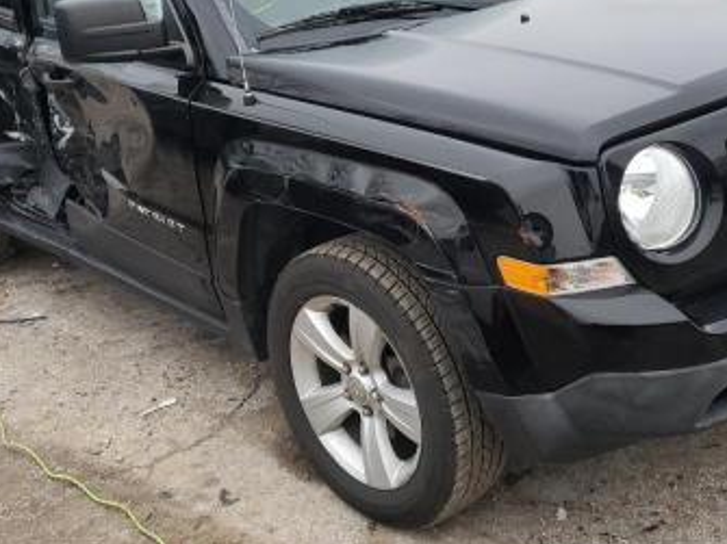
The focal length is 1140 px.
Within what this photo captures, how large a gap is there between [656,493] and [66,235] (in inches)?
90.3

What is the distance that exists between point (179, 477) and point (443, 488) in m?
1.01

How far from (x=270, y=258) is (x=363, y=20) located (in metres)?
0.73

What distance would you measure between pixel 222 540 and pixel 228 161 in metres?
1.03

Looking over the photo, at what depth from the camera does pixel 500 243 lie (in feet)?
7.94

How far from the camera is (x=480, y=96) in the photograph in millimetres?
2560

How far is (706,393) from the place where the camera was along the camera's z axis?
243cm

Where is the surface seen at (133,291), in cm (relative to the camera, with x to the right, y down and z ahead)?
(-77, 6, 388)

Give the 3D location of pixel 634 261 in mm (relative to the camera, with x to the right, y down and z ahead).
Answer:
(576, -23, 2400)

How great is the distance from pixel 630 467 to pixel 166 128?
164 centimetres

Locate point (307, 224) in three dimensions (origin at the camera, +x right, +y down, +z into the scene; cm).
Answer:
(-15, -13, 301)

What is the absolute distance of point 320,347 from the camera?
3.02 metres

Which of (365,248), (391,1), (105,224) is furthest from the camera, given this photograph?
(105,224)

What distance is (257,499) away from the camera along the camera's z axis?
3.33m

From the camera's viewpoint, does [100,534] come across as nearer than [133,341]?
Yes

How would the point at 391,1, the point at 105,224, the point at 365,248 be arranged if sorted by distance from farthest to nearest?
1. the point at 105,224
2. the point at 391,1
3. the point at 365,248

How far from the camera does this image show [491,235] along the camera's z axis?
2430mm

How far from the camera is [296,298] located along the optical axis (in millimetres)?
2998

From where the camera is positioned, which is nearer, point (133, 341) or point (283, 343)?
point (283, 343)

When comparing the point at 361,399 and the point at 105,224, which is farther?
the point at 105,224

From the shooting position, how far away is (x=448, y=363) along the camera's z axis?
267 centimetres

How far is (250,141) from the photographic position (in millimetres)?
2997

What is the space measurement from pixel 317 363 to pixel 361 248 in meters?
0.45
